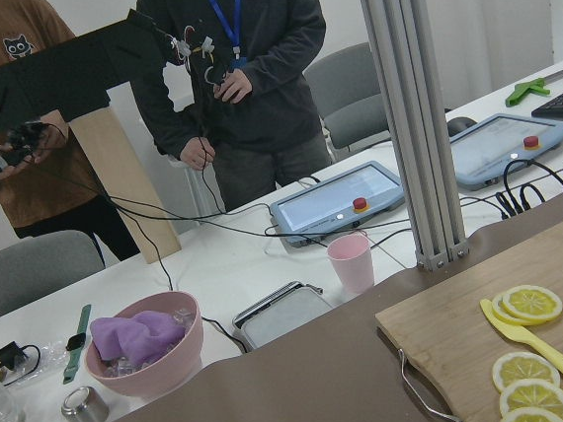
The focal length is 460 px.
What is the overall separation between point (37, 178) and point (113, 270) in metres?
0.43

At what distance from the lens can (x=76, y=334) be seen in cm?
96.0

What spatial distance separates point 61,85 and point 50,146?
16.12 inches

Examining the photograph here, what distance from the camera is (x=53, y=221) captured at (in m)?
1.45

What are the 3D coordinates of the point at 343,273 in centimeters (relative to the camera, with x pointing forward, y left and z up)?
(77.8, -10.5, -10.6)

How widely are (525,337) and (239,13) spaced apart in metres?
1.07

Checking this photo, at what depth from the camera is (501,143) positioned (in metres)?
1.05

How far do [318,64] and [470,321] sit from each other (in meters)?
1.78

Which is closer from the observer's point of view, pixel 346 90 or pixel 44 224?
pixel 44 224

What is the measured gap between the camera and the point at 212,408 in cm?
54.1

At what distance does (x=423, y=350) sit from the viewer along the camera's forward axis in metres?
0.50

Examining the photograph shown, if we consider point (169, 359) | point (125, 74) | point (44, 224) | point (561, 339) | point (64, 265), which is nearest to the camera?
point (561, 339)

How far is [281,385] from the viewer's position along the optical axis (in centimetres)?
54.2

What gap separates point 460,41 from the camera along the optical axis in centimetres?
255.1

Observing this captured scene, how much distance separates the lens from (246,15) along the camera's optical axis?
4.069ft

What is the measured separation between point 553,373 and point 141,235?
0.92 metres

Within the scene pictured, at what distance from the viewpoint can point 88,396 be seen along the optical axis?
2.338ft

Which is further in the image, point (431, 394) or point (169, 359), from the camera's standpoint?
point (169, 359)

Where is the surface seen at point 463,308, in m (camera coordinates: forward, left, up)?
(0.533, -0.211, -0.113)

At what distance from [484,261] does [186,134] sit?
97.2 cm

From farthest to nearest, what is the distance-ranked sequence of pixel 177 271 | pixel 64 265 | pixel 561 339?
pixel 64 265
pixel 177 271
pixel 561 339

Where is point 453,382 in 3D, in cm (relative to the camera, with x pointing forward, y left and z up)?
(45.3, -17.0, -17.0)

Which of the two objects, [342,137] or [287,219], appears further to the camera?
[342,137]
